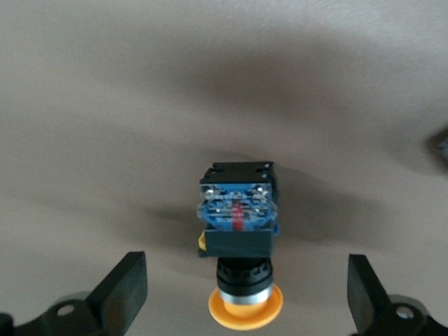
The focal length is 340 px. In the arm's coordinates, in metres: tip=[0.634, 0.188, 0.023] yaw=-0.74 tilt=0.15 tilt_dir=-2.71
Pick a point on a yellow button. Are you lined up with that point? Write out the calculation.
Yellow button: at (243, 255)
Going straight down, the gripper lands at: (250, 260)
Error right in the image: about -0.004 m
Error up in the image: about 0.003 m
Image right, in the arm's axes = (cos(yaw), sin(yaw)) = (cos(-0.74), sin(-0.74)) = (0.738, -0.674)
Image up, in the arm's axes = (-sin(yaw), cos(yaw)) = (0.674, 0.738)
Move = error right * image right + error up * image up = -0.004 * (0.738, -0.674) + 0.003 * (0.674, 0.738) = (-0.001, 0.005) m
New position = tip + move = (0.634, 0.188) + (-0.001, 0.005) = (0.633, 0.193) m
Distance to move = sqrt((-0.001)^2 + 0.005^2) = 0.005 m
Lined up (within 0.02 m)? 0.005 < 0.02, so yes
